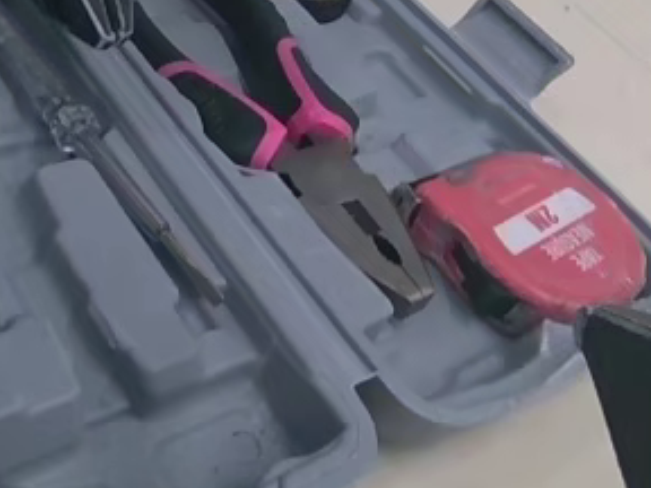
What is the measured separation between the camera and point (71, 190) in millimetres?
208

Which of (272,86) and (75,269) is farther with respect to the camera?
(272,86)

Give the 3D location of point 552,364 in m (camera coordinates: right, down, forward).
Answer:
(0.054, 0.029, 0.222)

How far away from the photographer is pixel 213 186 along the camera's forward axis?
0.224 metres

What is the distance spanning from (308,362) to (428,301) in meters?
0.048

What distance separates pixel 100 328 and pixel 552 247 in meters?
0.126

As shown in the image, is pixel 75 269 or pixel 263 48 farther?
pixel 263 48

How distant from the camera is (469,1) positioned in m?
0.379

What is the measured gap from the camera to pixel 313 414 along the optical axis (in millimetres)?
190

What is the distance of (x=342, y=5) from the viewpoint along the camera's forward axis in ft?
1.035

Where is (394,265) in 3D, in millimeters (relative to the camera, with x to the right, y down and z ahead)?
(17, 6, 231)

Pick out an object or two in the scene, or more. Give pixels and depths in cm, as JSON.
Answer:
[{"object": "thin screwdriver", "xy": [91, 138], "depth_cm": 22.5}]

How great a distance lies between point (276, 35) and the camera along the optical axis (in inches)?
10.76

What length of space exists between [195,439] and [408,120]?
0.137 meters

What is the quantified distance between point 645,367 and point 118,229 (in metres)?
0.141

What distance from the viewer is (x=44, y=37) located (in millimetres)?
240

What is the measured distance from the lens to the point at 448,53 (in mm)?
305
